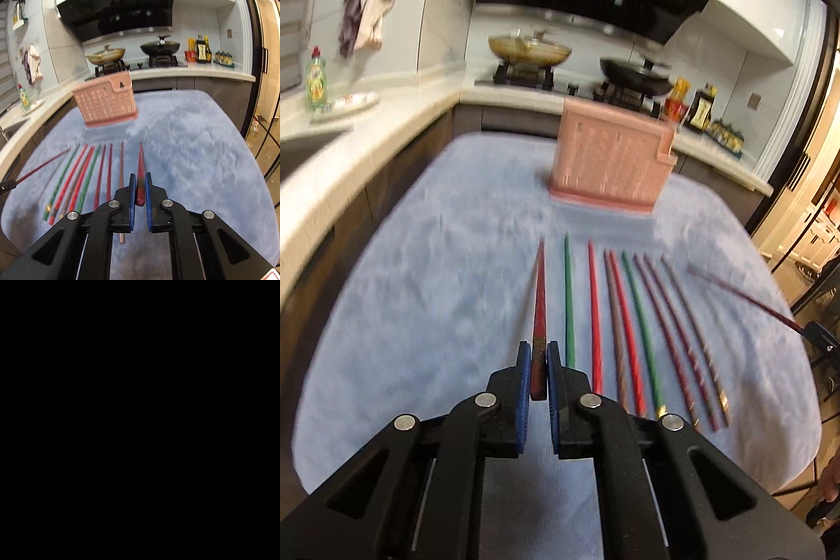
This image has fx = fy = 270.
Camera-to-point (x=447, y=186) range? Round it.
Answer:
36 cm
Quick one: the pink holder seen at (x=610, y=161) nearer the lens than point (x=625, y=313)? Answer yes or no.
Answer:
no
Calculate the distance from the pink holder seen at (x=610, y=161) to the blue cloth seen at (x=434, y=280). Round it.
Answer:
28 cm
